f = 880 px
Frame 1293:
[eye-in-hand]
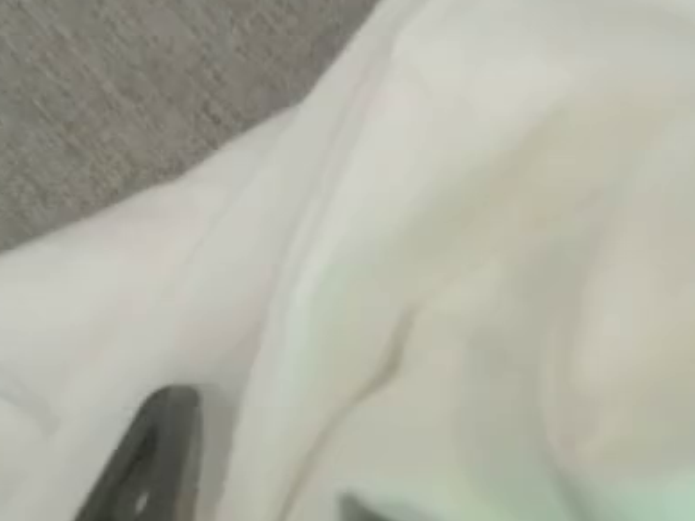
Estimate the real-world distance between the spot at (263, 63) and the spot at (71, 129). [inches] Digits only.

1.2

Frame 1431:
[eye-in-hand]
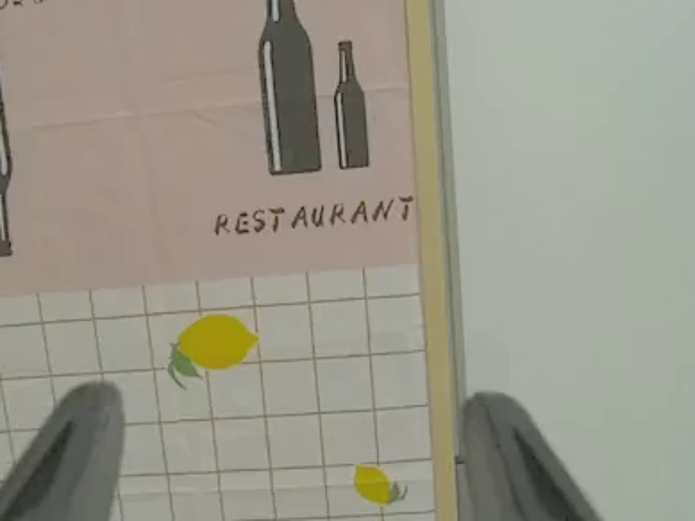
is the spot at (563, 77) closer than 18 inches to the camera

No.

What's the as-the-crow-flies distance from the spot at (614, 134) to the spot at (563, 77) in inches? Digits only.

3.0

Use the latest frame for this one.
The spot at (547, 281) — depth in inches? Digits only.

37.5

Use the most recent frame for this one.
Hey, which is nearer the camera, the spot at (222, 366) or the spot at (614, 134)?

spot at (222, 366)

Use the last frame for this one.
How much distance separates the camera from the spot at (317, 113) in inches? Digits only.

30.1

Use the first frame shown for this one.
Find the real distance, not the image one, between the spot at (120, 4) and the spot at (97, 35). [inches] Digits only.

0.2

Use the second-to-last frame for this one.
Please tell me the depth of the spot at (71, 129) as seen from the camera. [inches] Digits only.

4.9

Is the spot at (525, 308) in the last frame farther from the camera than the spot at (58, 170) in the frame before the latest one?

Yes.

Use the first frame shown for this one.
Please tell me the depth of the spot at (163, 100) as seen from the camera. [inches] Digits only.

4.8

